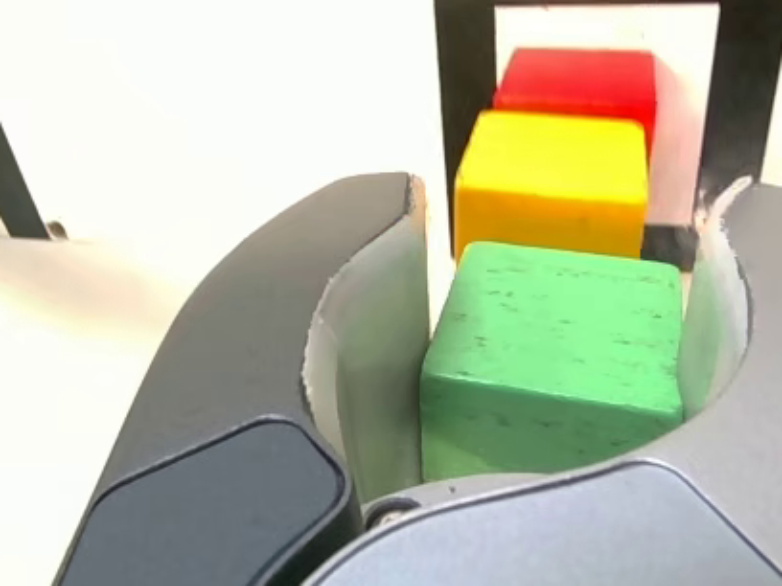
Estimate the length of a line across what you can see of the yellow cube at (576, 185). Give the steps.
True span ≈ 3.9 cm
Edges: (455, 185), (646, 185)
Apparent span = 646 - 455 = 191 px
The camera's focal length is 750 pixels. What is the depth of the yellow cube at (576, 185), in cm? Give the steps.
Distance = focal length · true span / apparent span = 750 · 3.9 / 191 = 15.3 cm
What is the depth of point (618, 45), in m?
0.212
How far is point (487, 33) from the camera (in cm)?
21.9
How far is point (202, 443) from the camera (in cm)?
7.3
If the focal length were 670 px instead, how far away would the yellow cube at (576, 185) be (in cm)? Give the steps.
Distance = focal length · true span / apparent span = 670 · 3.9 / 191 = 13.7 cm
